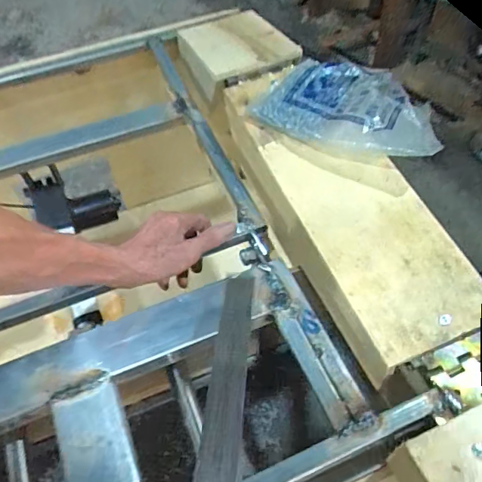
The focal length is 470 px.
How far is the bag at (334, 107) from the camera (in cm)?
58.5
